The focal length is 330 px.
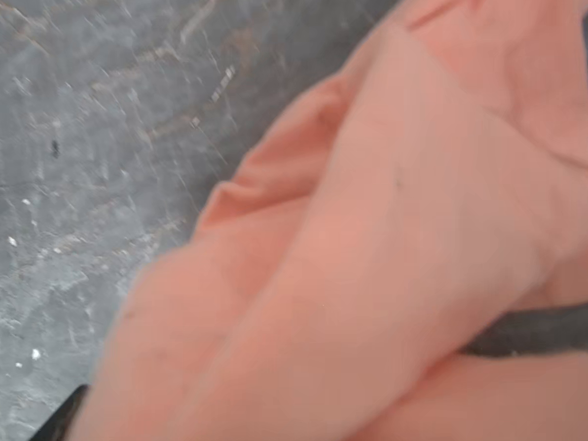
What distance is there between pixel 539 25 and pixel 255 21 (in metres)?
0.109

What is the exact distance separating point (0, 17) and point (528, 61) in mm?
280

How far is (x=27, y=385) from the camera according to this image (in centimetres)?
17.7

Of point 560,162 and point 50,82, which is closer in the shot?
point 560,162

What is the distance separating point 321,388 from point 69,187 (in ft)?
0.559

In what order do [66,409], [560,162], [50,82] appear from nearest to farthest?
[66,409]
[560,162]
[50,82]

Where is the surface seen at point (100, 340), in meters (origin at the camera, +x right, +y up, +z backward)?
(-0.112, -0.066, -0.173)

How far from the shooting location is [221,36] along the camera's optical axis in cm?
16.5

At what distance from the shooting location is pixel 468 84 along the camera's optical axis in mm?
141

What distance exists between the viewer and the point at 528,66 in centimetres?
14.4

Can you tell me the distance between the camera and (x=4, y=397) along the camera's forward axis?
0.585 feet

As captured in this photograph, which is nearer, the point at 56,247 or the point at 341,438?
the point at 341,438

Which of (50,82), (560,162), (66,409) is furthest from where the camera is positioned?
(50,82)

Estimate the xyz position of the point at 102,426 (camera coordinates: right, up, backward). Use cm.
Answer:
(-4.9, -5.0, -7.7)

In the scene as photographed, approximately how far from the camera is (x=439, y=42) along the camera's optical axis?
0.440 feet

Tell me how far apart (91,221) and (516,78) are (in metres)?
0.203

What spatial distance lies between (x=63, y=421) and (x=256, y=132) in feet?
0.438

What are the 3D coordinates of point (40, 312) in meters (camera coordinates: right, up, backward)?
(-0.157, -0.054, -0.175)

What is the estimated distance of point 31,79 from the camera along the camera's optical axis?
0.172m

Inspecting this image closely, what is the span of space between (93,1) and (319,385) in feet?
0.707

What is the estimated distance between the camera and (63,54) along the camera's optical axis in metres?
0.170

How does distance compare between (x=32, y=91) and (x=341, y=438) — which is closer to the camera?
(x=341, y=438)

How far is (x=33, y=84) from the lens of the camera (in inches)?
6.77
